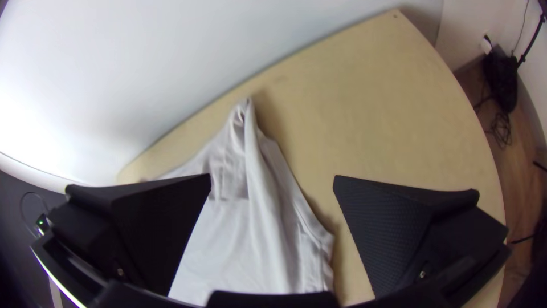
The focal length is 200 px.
Operator: Is it the case that the spot at pixel [153, 104] is closer to the camera than the spot at pixel [292, 215]?
A. Yes B. No
Robot: B. No
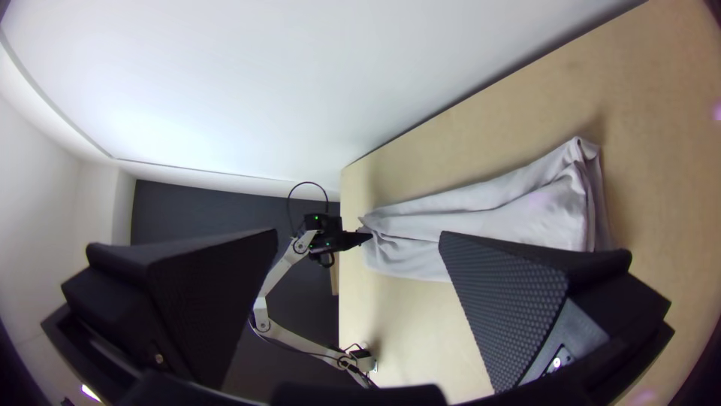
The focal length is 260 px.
Operator: Is it the case that the spot at pixel [396, 76] is closer to the camera than the t-shirt at pixel [496, 218]?
A. Yes B. No
Robot: B. No
